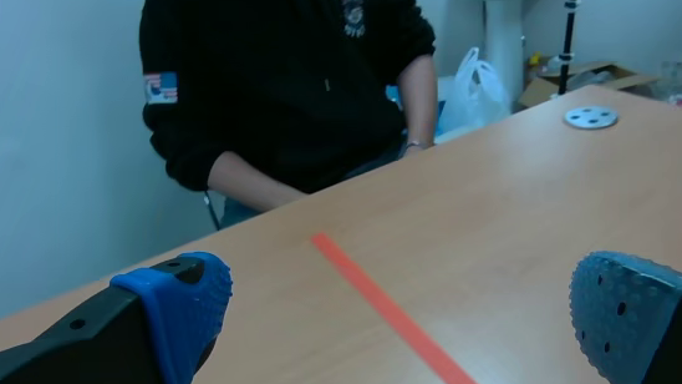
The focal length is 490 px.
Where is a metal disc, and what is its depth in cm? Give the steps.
Location: (591, 116)
Edges: (564, 117), (617, 117)
Apparent size = 617 - 564 = 53 px
Physical size: about 7.5 cm
Depth = focal length * physical size / apparent size = 490 * 7.5 / 53 = 69.3 cm
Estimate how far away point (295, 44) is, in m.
0.79
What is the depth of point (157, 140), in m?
0.84
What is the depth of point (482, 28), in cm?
234.1
